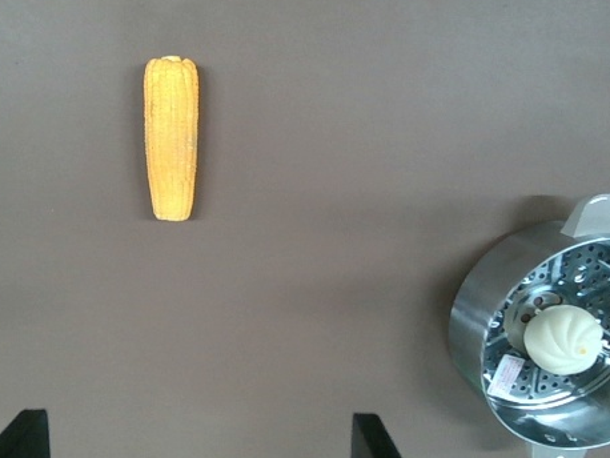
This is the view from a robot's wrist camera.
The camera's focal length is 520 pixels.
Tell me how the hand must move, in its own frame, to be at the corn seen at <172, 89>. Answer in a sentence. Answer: The TCP reaches the corn seen at <172, 89> after a tool-frame translation of 4.6 cm left, 15.7 cm up and 32.1 cm forward.
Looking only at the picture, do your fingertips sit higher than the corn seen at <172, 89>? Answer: No.
